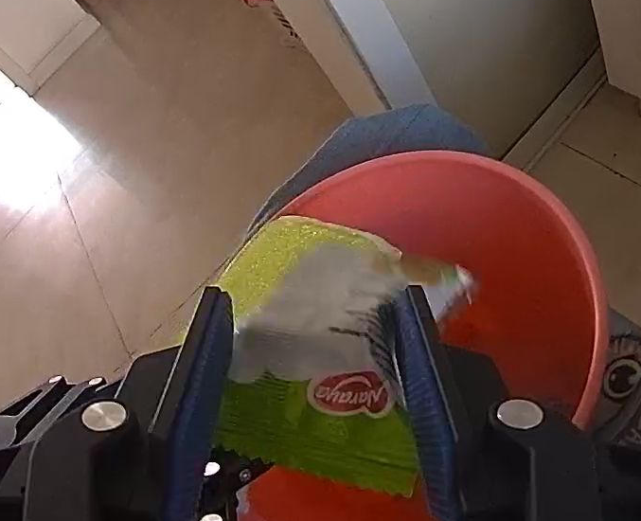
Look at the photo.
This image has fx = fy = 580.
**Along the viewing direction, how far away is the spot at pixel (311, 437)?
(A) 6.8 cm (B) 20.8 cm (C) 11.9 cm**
C

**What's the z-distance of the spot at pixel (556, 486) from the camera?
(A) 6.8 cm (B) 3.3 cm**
A

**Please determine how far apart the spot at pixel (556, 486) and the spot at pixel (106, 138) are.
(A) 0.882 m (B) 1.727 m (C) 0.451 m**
B

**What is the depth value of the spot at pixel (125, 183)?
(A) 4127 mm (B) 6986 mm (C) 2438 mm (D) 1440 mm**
D

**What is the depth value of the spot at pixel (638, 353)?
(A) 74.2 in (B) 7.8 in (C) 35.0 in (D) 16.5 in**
D

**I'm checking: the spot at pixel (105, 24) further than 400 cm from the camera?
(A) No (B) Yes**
A

